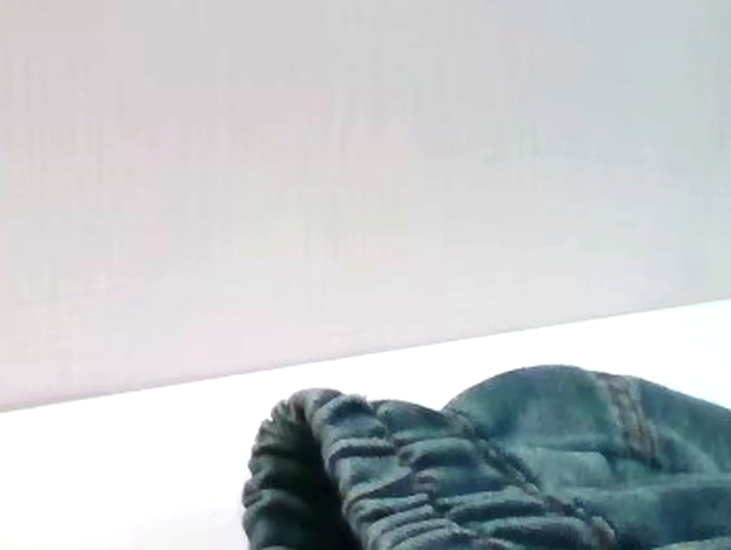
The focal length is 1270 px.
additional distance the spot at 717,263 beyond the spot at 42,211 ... 13.2 cm
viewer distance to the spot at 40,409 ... 44.1 cm
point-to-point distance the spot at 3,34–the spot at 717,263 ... 32.2 cm
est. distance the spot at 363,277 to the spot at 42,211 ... 13.0 cm
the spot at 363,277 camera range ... 49.8 cm
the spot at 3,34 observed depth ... 40.3 cm
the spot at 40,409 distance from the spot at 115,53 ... 12.8 cm
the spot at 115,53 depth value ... 42.1 cm
